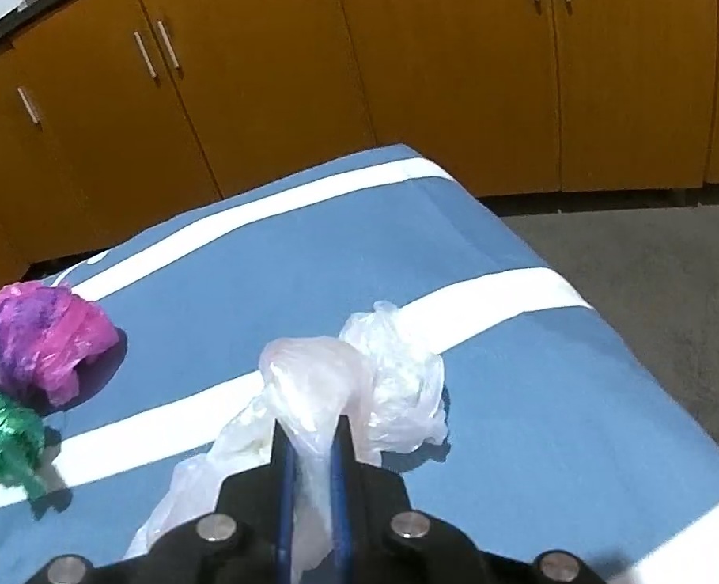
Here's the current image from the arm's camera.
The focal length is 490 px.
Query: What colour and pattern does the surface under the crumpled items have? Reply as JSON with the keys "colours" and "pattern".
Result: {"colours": ["blue", "white"], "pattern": "striped"}
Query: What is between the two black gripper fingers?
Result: A whitish plastic bag is between the gripper fingers.
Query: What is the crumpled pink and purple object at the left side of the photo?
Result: a crumpled plastic bag
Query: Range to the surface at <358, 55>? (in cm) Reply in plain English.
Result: 84.4cm, roughly.
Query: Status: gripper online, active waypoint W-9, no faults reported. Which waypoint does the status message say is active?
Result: The active waypoint is W-9.
